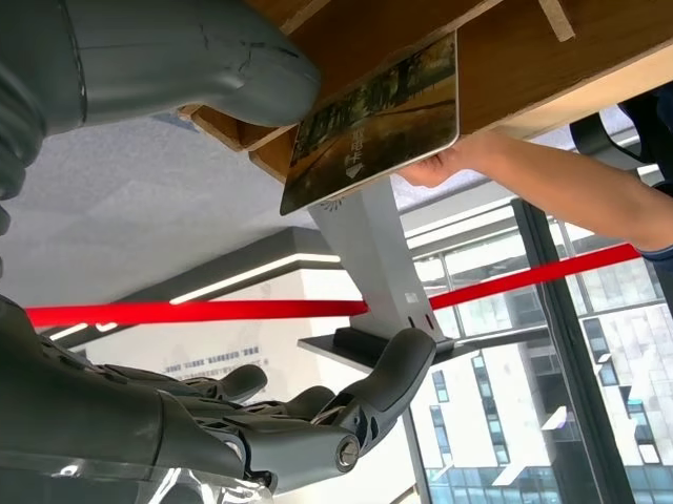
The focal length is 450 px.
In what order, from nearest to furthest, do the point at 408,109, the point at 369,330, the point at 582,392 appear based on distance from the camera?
1. the point at 408,109
2. the point at 369,330
3. the point at 582,392

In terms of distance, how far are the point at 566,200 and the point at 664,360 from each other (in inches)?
107.12

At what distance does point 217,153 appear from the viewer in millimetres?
1981

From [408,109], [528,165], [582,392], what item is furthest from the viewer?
[582,392]

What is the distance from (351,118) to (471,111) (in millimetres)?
39

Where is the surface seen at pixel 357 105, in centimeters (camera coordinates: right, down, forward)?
(0.6, -4.1, 12.9)

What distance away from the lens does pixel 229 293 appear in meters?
3.222

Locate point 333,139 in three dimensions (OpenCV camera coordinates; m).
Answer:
(-0.001, -0.032, 0.128)

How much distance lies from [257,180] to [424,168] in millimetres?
1952

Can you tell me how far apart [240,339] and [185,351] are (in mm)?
634

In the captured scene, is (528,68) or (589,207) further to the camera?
(589,207)

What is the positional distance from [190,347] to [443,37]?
387.5cm

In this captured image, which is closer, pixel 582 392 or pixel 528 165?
pixel 528 165

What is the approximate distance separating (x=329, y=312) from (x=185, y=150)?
1.124 metres

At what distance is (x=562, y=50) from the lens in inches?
4.86

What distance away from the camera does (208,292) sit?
333.0cm

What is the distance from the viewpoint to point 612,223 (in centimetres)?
53.5

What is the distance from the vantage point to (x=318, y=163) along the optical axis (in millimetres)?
127

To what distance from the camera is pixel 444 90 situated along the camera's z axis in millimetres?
108

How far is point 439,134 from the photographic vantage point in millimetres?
101

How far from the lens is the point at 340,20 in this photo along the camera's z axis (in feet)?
0.451

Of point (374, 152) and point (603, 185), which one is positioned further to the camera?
point (603, 185)

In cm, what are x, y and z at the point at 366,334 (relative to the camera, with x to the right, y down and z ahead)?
(7.6, 21.5, 118.2)
